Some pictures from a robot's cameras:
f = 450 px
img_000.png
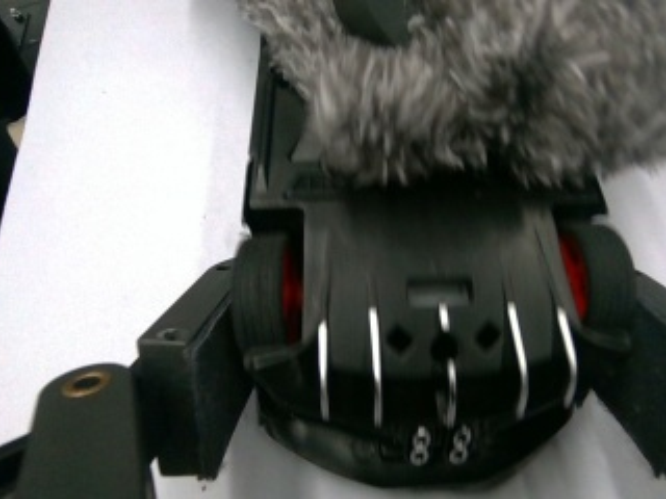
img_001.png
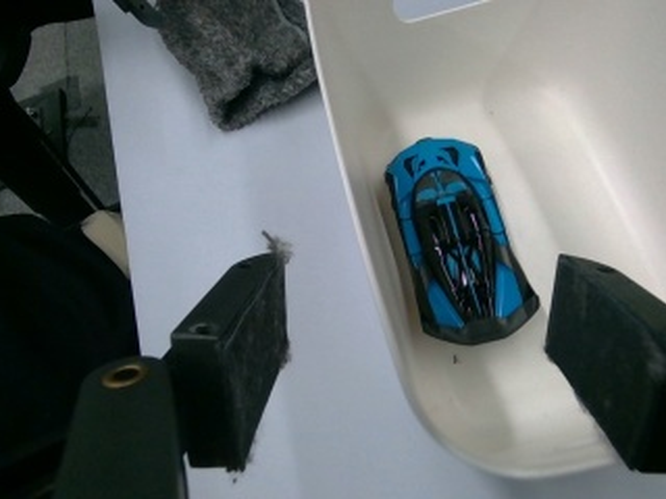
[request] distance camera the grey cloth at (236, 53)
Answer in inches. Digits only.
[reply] 14.0
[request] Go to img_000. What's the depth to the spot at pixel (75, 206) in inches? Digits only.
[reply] 5.0
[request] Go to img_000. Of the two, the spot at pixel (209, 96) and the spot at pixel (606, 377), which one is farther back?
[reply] spot at pixel (209, 96)
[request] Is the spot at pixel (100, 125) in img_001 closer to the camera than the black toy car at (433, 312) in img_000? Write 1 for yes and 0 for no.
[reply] 0
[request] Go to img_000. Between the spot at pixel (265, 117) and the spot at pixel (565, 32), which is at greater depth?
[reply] spot at pixel (265, 117)
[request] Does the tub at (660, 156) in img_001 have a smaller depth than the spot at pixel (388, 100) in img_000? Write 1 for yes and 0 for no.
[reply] 0
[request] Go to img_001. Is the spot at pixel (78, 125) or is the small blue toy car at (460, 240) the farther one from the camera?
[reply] spot at pixel (78, 125)
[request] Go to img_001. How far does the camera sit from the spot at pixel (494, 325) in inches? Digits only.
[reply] 9.8
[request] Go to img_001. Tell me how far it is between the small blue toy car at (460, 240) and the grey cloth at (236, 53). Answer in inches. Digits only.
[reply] 9.0
